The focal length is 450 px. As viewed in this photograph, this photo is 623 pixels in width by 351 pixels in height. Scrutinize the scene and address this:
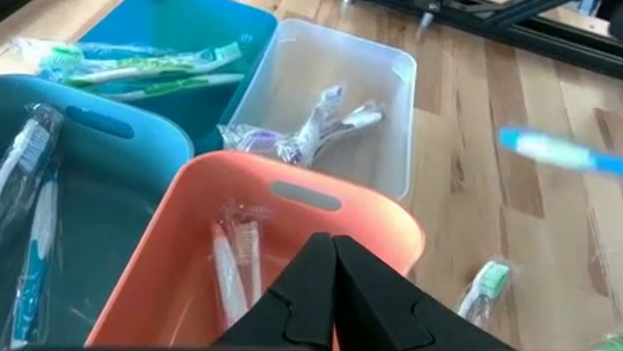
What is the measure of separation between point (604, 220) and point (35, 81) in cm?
47.5

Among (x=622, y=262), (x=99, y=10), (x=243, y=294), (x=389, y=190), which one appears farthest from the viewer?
(x=99, y=10)

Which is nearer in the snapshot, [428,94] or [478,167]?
[478,167]

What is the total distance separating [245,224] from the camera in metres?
0.29

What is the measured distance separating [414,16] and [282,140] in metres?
0.38

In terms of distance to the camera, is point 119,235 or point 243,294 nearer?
point 243,294

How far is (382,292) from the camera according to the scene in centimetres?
7.6

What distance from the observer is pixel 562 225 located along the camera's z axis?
408 mm

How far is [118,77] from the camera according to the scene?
1.054 ft

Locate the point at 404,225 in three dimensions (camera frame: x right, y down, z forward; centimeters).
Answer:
(5.4, 2.9, 26.6)

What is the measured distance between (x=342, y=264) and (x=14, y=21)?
478 millimetres

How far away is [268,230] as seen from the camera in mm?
300

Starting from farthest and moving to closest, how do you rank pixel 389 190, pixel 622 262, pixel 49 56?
1. pixel 622 262
2. pixel 389 190
3. pixel 49 56

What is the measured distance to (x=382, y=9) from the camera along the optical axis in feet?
2.00

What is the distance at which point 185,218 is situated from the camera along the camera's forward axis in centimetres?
25.9

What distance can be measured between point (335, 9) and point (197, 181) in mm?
399

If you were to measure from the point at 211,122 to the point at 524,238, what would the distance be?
28.6 cm

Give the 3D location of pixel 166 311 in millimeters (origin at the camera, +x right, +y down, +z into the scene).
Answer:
(-84, 79, 256)

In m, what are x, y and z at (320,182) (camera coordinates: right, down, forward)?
(0.005, 0.004, 0.273)

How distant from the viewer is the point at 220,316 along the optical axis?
0.27 meters

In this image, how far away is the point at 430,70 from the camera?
532 millimetres

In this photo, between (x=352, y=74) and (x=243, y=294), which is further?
(x=352, y=74)

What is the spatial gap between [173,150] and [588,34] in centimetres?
62.8
